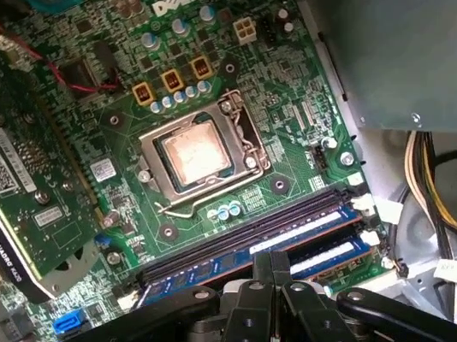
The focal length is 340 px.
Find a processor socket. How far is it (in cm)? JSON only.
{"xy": [206, 152], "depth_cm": 19.8}
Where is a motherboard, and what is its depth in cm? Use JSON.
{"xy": [155, 118], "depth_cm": 20.0}
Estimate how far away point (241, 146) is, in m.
0.199
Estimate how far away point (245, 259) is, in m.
0.186
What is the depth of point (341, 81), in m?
0.205
